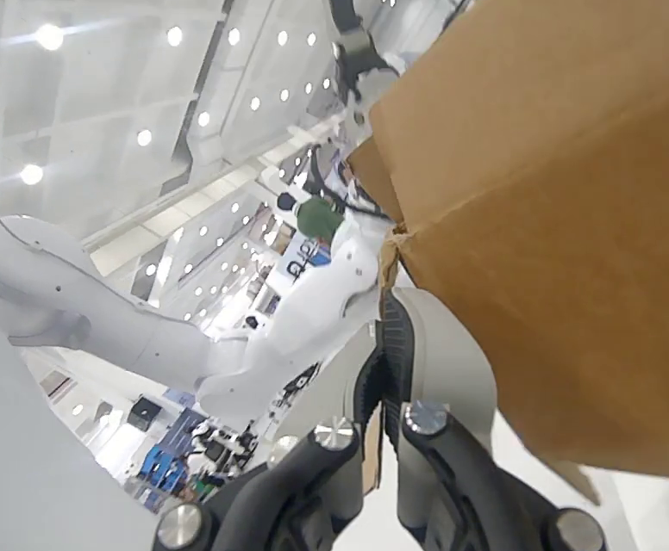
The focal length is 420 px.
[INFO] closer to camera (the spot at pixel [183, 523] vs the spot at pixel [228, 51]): spot at pixel [183, 523]
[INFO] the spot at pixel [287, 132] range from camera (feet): 25.0
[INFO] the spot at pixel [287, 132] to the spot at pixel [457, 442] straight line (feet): 26.2
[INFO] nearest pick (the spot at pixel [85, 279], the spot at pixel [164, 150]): spot at pixel [85, 279]
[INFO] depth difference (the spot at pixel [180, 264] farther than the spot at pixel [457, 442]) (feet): 21.9
